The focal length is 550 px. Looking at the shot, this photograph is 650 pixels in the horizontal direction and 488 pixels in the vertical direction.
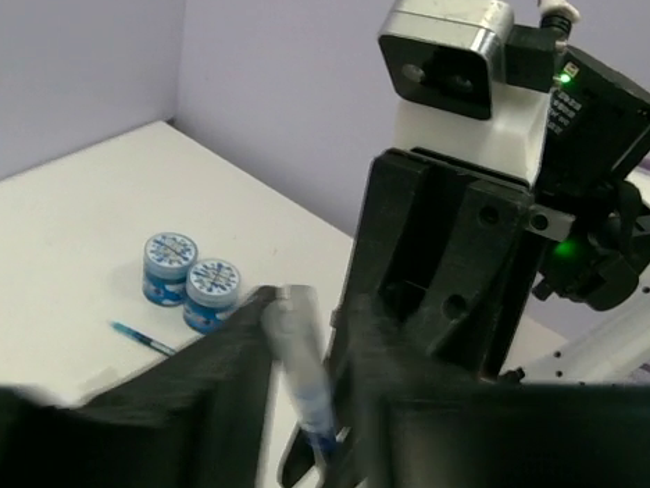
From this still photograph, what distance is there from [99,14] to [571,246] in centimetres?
74.1

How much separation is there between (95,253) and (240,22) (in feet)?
1.40

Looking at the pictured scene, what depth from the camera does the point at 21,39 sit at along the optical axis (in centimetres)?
70.2

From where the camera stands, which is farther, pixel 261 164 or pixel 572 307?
pixel 261 164

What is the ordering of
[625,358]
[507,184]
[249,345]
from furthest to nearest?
[625,358] > [507,184] > [249,345]

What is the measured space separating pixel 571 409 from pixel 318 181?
90.6 centimetres

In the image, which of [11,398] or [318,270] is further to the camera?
[318,270]

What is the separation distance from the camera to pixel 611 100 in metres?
0.23

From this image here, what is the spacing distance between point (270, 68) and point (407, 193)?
74.1 cm

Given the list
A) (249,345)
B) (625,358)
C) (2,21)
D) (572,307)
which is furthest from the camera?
(572,307)

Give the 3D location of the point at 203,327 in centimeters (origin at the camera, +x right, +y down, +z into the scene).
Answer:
(-14.8, 10.2, 66.9)

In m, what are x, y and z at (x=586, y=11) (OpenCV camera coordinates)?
(0.298, -0.264, 0.608)

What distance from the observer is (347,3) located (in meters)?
0.76

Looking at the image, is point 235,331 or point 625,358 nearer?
point 235,331

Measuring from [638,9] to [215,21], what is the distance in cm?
61.9

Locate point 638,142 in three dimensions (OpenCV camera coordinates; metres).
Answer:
(0.151, -0.049, 0.258)

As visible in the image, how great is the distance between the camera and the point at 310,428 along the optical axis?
0.17 metres

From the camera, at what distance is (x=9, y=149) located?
0.78m

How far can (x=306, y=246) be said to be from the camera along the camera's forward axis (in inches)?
33.42

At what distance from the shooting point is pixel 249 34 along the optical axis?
873 millimetres

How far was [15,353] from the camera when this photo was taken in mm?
596

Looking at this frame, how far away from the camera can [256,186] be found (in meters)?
0.93

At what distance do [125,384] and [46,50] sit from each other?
0.80m
